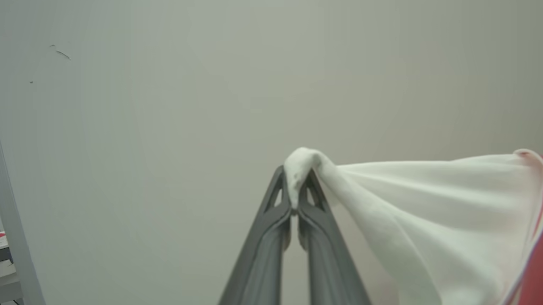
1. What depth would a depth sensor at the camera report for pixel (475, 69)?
452 mm
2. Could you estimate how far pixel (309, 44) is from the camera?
456 mm
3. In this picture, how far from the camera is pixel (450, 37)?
438 mm
